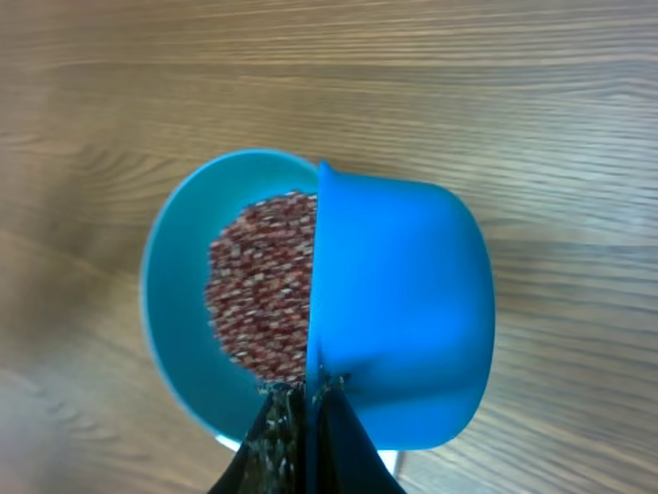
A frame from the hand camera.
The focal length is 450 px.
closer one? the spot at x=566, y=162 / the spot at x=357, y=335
the spot at x=357, y=335
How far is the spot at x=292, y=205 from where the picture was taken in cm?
29.2cm
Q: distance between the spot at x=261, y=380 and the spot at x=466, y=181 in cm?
19.2cm
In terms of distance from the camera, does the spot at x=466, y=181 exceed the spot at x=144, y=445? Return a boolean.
false
